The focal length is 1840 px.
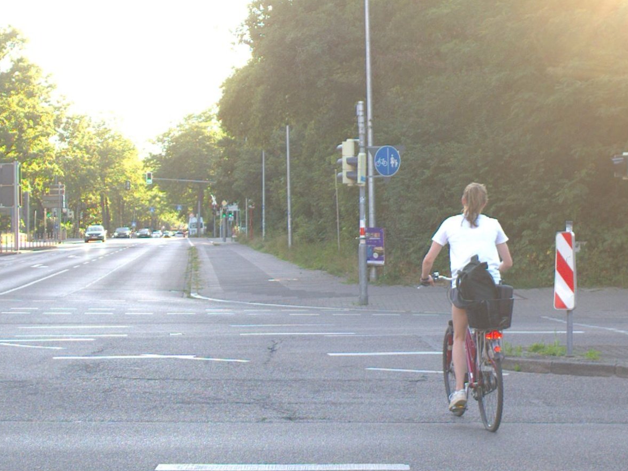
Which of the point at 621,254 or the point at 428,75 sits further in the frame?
the point at 428,75

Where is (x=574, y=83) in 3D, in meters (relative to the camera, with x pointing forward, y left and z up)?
(38.90, -5.49, 3.19)

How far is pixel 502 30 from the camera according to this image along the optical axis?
38.9 meters

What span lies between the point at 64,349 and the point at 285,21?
27183 millimetres

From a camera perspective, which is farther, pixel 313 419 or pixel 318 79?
pixel 318 79

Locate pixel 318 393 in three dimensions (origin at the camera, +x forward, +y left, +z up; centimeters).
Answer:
(1627, -4, -139)

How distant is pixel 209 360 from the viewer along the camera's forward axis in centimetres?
1948

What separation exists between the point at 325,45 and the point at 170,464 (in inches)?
1379

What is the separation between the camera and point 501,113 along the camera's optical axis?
41.6 m

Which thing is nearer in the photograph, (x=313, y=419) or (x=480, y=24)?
(x=313, y=419)

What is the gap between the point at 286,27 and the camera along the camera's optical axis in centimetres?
4729

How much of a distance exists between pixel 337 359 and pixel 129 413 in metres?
5.46

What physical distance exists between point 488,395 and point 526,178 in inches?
1097

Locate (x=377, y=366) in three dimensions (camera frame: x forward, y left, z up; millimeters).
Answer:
(18722, -646, -1329)

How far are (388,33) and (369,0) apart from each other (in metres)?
5.90

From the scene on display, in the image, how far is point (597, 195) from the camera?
39158mm

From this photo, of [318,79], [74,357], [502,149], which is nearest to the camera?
[74,357]

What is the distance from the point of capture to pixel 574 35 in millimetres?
37857

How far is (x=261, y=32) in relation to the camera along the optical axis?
155 ft

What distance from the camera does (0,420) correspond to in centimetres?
1418

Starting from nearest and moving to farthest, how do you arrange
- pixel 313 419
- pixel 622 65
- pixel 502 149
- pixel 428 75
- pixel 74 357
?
pixel 313 419
pixel 74 357
pixel 622 65
pixel 502 149
pixel 428 75

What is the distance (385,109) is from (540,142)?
4.31 metres

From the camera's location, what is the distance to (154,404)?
606 inches
